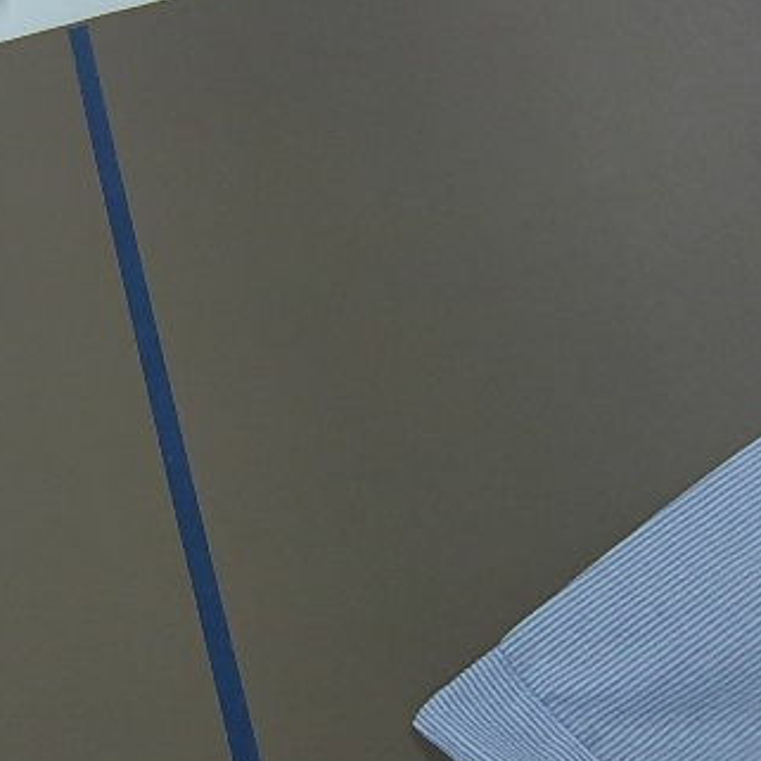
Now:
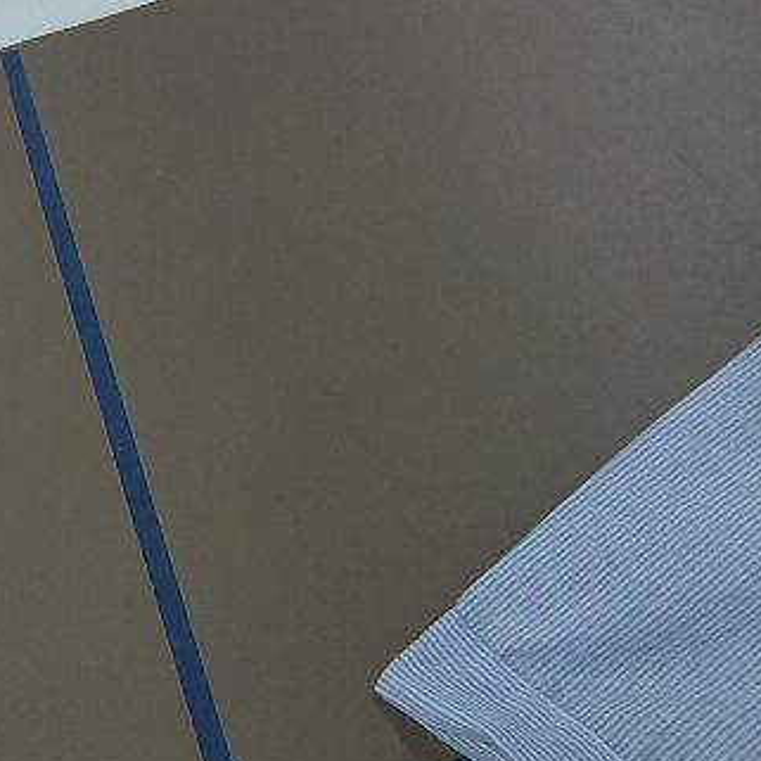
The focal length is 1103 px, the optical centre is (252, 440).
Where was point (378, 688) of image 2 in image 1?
[416, 723]
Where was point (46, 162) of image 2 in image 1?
[109, 149]
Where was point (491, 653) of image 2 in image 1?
[533, 696]
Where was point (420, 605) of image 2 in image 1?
[464, 641]
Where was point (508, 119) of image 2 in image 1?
[588, 135]
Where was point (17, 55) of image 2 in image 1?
[86, 32]
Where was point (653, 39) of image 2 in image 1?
[746, 57]
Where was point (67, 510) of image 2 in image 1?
[114, 517]
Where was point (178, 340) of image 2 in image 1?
[235, 347]
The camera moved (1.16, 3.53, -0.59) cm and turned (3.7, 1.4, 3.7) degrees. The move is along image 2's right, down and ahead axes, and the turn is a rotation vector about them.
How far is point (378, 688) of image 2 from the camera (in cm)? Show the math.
Same point in image 1: (416, 723)
Lens distortion: small
With the camera's turn undone = (416, 723) rotated by (-3.7, -1.4, -3.7) degrees = (412, 789)
Disparity in y = 789 - 688 = 101 px
Pixels from centre = 789 - 440 = 349 px
Depth = (focal length * move down - pixels from centre * move ahead) / disparity = (1103 * 3.53 - 349 * (-0.59)) / 101 = (3893.59 - (-205.91)) / 101 = 4099.5 / 101 = 40.6 cm
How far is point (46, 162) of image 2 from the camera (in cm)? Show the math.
Same point in image 1: (109, 149)
Lens distortion: small
With the camera's turn undone = (109, 149) rotated by (-3.7, -1.4, -3.7) degrees = (68, 234)
Disparity in y = 234 - 162 = 72 px
Pixels from centre = 234 - 440 = -206 px
Depth = (focal length * move down - pixels from centre * move ahead) / disparity = (1103 * 3.53 - (-206) * (-0.59)) / 72 = (3893.59 - 121.54) / 72 = 3772.05 / 72 = 52.4 cm
